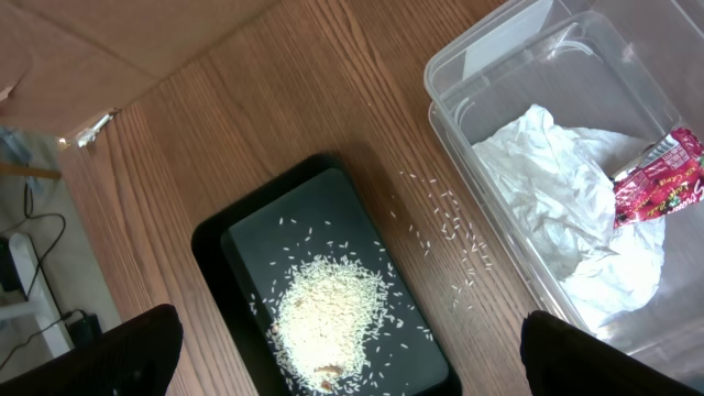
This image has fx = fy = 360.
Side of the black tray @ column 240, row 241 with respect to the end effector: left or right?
left

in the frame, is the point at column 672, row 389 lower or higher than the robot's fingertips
lower

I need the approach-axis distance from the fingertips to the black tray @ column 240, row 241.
275 mm

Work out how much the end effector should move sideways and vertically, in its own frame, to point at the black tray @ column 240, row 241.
left by 129 mm; down by 152 mm

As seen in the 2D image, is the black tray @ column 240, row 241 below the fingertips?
no

